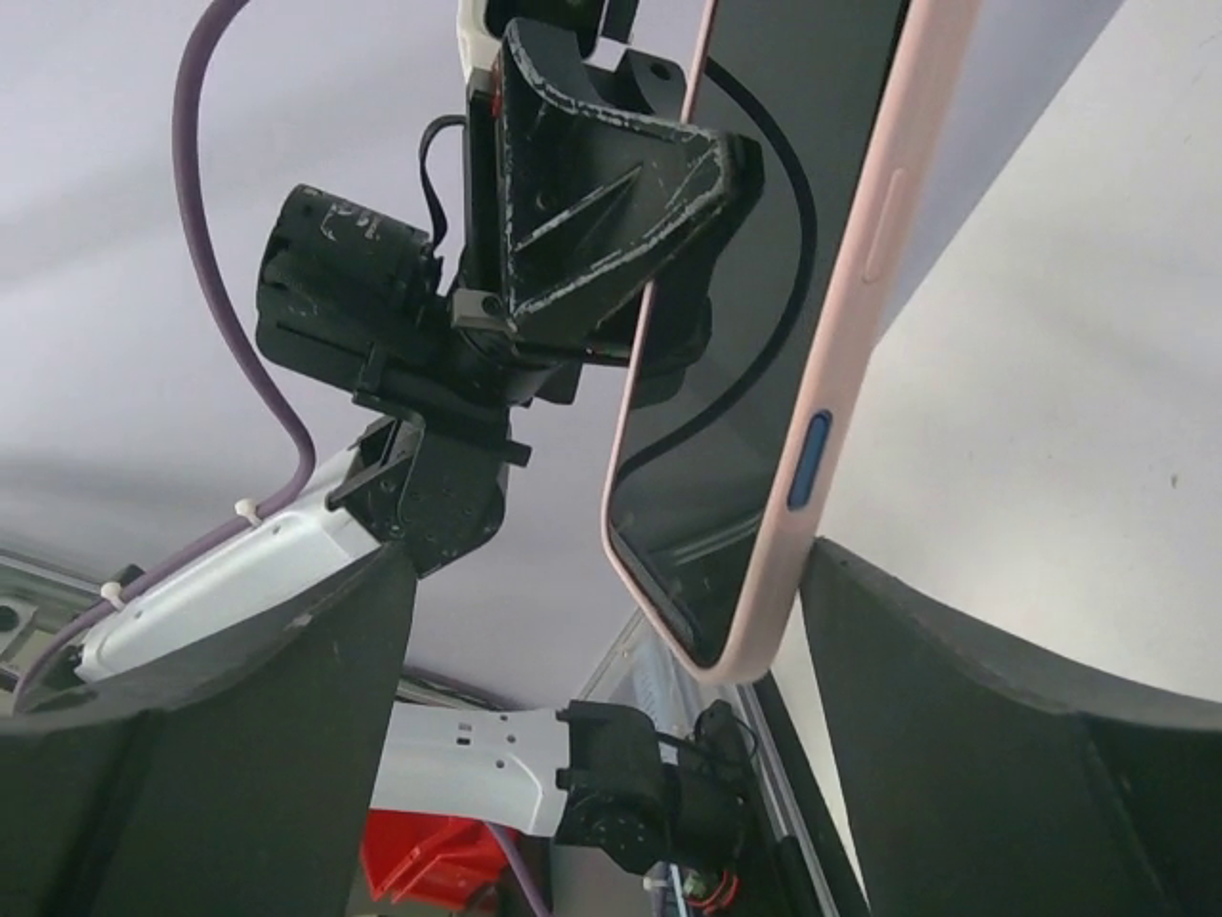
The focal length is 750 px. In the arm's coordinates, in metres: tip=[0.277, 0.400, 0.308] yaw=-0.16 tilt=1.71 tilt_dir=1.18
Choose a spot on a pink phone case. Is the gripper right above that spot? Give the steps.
Pink phone case: pixel (923, 81)
Spot straight below the gripper: (689, 592)
Error right in the picture ~ 0.096 m
Error up in the picture ~ 0.009 m
Picture right, in the arm's axes = (cos(yaw), sin(yaw)) = (cos(-0.16), sin(-0.16)) = (0.987, -0.159)
Picture up, in the arm's axes = (-sin(yaw), cos(yaw)) = (0.159, 0.987)
Move = error right * picture right + error up * picture up = 0.096 * (0.987, -0.159) + 0.009 * (0.159, 0.987) = (0.096, -0.006) m
Target = tip + move = (0.277, 0.400) + (0.096, -0.006) = (0.373, 0.394) m
Distance to move = sqrt(0.096**2 + (-0.006)**2) = 0.096 m
Lined up (within 0.02 m)? 0.096 >= 0.02, so no
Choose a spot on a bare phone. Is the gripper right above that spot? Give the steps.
Bare phone: pixel (842, 85)
Spot straight below the gripper: (689, 592)
Error right in the picture ~ 0.089 m
Error up in the picture ~ 0.024 m
Picture right, in the arm's axes = (cos(yaw), sin(yaw)) = (cos(-0.16), sin(-0.16)) = (0.987, -0.159)
Picture up, in the arm's axes = (-sin(yaw), cos(yaw)) = (0.159, 0.987)
Move = error right * picture right + error up * picture up = 0.089 * (0.987, -0.159) + 0.024 * (0.159, 0.987) = (0.092, 0.010) m
Target = tip + move = (0.277, 0.400) + (0.092, 0.010) = (0.369, 0.410) m
Distance to move = sqrt(0.092**2 + 0.010**2) = 0.093 m
Lined up (within 0.02 m)? 0.093 >= 0.02, so no
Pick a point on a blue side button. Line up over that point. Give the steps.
Blue side button: pixel (821, 425)
Spot straight below the gripper: (689, 592)
Error right in the picture ~ 0.048 m
Error up in the picture ~ -0.006 m (as if seen from straight overhead; perspective puts the point's pixel above the landing spot)
Picture right, in the arm's axes = (cos(yaw), sin(yaw)) = (cos(-0.16), sin(-0.16)) = (0.987, -0.159)
Picture up, in the arm's axes = (-sin(yaw), cos(yaw)) = (0.159, 0.987)
Move = error right * picture right + error up * picture up = 0.048 * (0.987, -0.159) + (-0.006) * (0.159, 0.987) = (0.046, -0.014) m
Target = tip + move = (0.277, 0.400) + (0.046, -0.014) = (0.323, 0.386) m
Distance to move = sqrt(0.046**2 + (-0.014)**2) = 0.048 m
Lined up before moving (within 0.02 m)? 0.048 >= 0.02, so no
